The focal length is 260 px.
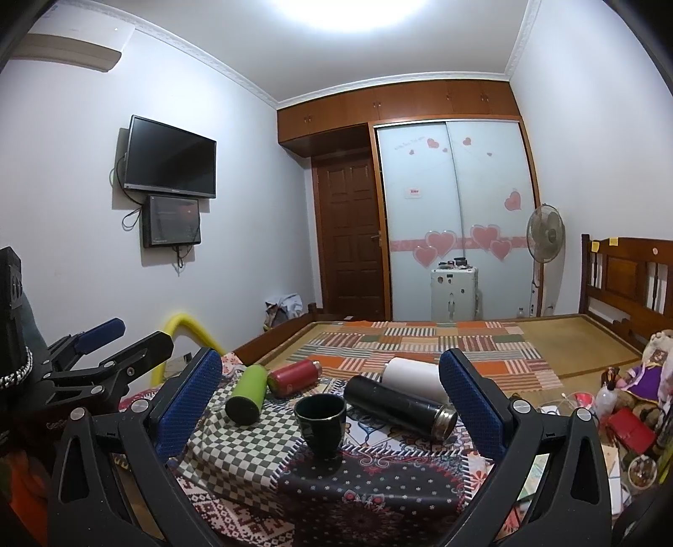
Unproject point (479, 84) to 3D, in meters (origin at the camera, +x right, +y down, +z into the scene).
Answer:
(1.456, -1.883, 1.667)

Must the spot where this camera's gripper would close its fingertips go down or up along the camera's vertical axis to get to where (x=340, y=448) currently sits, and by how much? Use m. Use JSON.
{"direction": "down", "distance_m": 0.215}

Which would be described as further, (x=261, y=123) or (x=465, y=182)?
(x=261, y=123)

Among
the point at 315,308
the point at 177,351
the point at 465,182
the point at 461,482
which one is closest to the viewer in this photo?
the point at 461,482

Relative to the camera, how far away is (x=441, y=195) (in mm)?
2074

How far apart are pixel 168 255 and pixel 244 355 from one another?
31.42 inches

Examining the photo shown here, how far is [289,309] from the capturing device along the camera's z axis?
221.8cm

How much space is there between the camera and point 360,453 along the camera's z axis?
323 mm

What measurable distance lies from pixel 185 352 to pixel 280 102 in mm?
2648

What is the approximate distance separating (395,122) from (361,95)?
1.550 ft

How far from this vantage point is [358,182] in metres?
2.915

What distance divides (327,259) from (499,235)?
6.509ft

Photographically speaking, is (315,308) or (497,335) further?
(315,308)

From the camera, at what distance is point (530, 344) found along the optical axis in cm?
92.4

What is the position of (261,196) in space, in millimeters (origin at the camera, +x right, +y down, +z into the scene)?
(-619, -756, 2251)

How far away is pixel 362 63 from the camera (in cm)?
172.8

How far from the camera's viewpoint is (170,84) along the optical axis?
1.129 m

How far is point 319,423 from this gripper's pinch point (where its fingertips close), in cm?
22.3

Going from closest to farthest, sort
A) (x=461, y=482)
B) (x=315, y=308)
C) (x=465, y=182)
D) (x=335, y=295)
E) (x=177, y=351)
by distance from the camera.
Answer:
(x=461, y=482)
(x=177, y=351)
(x=315, y=308)
(x=465, y=182)
(x=335, y=295)

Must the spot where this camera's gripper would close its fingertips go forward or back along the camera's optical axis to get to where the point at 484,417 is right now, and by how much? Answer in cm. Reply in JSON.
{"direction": "back", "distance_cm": 5.6}

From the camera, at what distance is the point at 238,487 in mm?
289

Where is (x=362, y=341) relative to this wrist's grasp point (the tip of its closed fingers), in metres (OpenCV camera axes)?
(0.173, 0.286, 1.179)

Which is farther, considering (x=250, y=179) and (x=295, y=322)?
(x=250, y=179)

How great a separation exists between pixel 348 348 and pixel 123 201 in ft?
4.596

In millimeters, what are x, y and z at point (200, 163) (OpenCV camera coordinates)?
(-835, -752, 1424)

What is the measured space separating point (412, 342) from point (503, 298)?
1385 millimetres

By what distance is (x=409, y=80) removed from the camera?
1.897m
